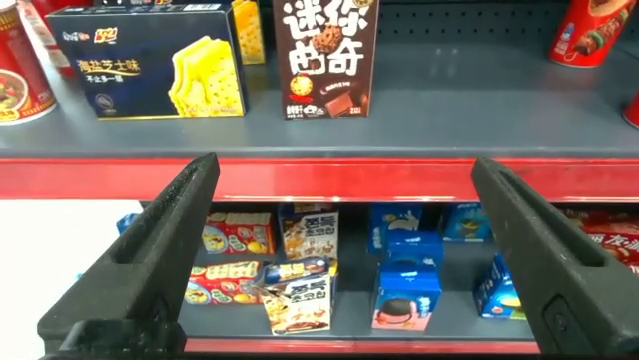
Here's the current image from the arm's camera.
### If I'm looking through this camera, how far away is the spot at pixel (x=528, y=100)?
383 millimeters

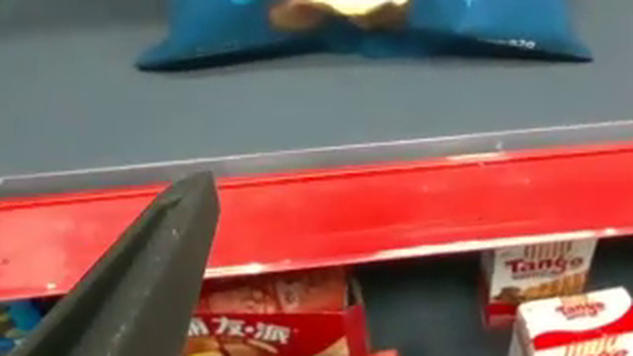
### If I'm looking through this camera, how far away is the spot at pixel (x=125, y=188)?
278 millimeters

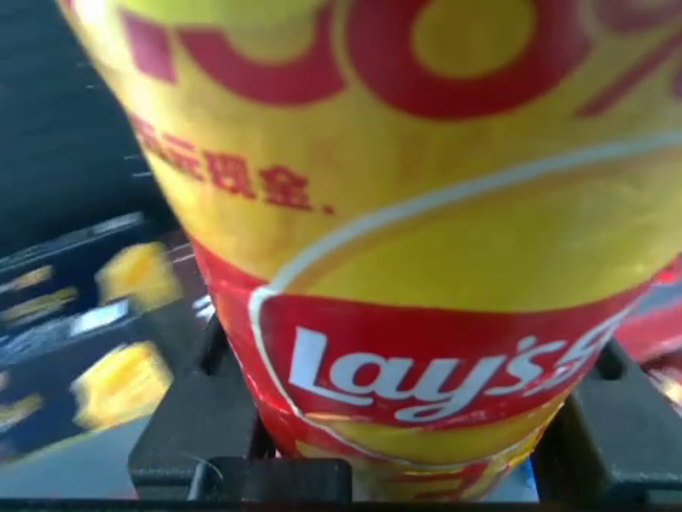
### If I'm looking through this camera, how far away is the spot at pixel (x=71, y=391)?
358 millimeters

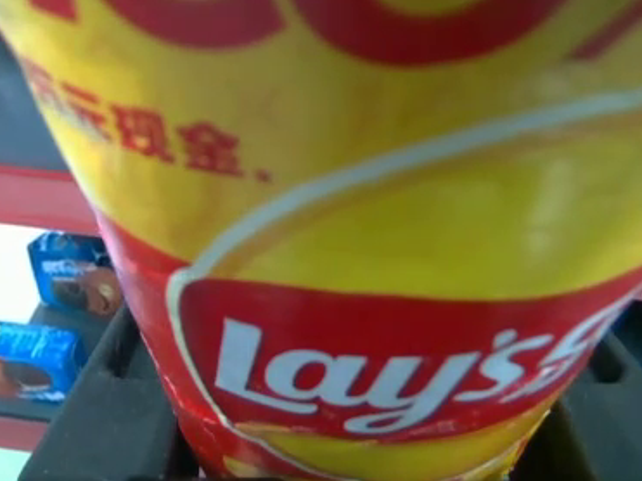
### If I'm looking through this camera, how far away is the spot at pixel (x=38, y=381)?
629 millimeters

